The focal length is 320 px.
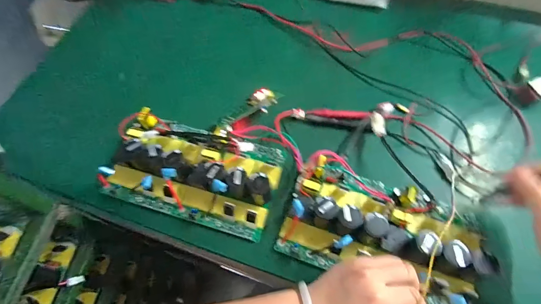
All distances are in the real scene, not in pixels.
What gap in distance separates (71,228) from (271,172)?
1.130 feet

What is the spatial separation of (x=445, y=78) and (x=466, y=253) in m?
0.273

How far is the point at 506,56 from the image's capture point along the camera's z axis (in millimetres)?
528

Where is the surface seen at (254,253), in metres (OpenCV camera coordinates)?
(-0.021, 0.137, 0.427)

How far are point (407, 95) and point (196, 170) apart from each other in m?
0.349

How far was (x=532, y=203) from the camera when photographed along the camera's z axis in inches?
13.14

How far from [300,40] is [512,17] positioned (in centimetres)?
34.6

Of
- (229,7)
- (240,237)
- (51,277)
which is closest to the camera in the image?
(240,237)

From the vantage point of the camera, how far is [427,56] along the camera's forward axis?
50.6 centimetres

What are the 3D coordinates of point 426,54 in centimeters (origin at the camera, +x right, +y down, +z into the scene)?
(25.1, -15.6, 50.7)

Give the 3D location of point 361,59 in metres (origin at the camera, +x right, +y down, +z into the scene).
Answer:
(0.154, -0.156, 0.533)

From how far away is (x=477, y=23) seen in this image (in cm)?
55.6

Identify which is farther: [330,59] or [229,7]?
[229,7]

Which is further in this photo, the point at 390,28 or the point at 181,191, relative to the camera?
the point at 390,28

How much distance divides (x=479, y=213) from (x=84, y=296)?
2.190 ft

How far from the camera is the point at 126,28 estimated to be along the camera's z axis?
2.036 feet

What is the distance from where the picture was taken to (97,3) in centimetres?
63.5

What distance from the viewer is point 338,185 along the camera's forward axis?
1.467ft

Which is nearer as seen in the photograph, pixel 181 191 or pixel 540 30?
pixel 181 191

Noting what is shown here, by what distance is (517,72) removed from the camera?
0.515 m

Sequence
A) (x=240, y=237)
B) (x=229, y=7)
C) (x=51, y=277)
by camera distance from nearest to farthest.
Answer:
(x=240, y=237), (x=51, y=277), (x=229, y=7)

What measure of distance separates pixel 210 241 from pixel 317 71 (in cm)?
34.0

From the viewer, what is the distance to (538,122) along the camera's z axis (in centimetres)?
46.8
